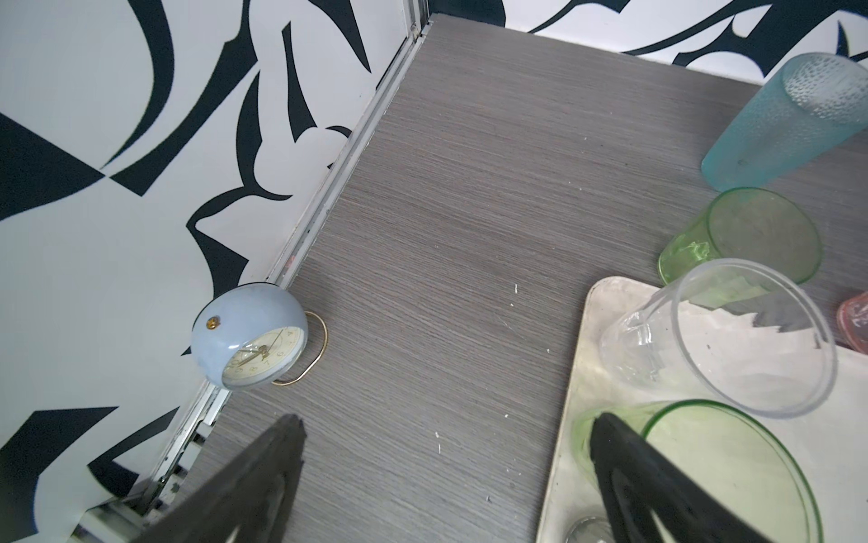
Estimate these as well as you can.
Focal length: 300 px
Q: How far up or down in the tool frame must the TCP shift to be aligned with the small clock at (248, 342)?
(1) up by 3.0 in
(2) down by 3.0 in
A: 2
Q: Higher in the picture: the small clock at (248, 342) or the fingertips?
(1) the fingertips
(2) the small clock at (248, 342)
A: 2
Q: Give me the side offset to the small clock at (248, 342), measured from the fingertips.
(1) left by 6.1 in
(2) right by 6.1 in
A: 1
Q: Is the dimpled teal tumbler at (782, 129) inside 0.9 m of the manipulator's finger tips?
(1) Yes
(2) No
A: 1
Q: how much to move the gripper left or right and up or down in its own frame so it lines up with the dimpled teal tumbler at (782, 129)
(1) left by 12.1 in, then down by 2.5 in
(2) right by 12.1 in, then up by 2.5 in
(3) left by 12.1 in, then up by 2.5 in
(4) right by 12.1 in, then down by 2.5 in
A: 2
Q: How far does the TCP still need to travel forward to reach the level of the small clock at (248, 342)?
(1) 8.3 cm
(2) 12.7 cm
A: 2
